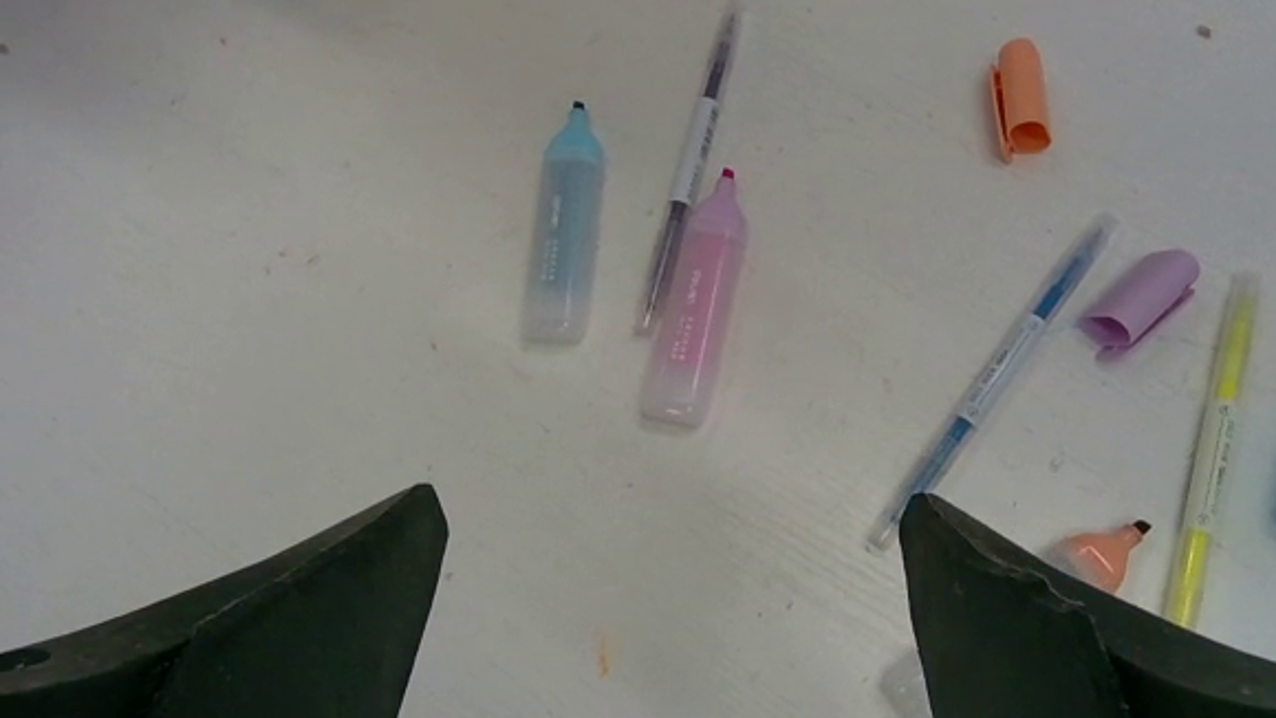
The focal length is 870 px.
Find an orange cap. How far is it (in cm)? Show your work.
Location: (1017, 75)
Edges: (1012, 41), (1027, 153)
Apparent size = sqrt((1027 - 1012)^2 + (153 - 41)^2) = 113 px
True size: about 4.3 cm
Depth = focal length * true size / apparent size = 870 * 4.3 / 113 = 33.1 cm
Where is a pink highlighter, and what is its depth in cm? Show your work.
Location: (688, 349)
Edges: (671, 422), (731, 171)
Apparent size = sqrt((731 - 671)^2 + (422 - 171)^2) = 258 px
True size: about 10.3 cm
Depth = focal length * true size / apparent size = 870 * 10.3 / 258 = 34.7 cm
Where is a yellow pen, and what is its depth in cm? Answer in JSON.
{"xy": [1237, 333], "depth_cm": 30.8}
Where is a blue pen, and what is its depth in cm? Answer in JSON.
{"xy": [1061, 285], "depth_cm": 32.0}
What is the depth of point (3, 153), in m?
0.378
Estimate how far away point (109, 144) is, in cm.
37.5
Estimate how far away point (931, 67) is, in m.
0.354
